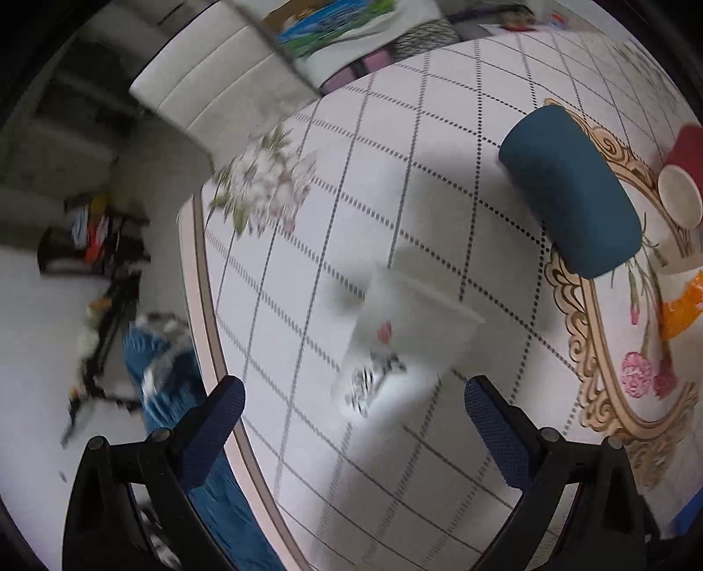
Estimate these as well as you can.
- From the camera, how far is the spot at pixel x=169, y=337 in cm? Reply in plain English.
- From where the picture was taken, the spot at pixel x=169, y=337 is about 72.4 cm away.
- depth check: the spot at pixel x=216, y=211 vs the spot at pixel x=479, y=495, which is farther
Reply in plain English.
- Between the spot at pixel x=216, y=211 and the spot at pixel x=479, y=495, the object deeper in the scene is the spot at pixel x=216, y=211.
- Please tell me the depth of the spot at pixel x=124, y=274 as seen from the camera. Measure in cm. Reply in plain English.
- The camera's distance to the spot at pixel x=124, y=274 comes out to 154.5 cm.
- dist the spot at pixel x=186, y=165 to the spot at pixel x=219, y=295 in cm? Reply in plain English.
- The vector from the spot at pixel x=186, y=165 to the spot at pixel x=219, y=295 has a length of 197.8 cm.
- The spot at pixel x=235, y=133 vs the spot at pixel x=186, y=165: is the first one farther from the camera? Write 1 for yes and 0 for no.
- 0
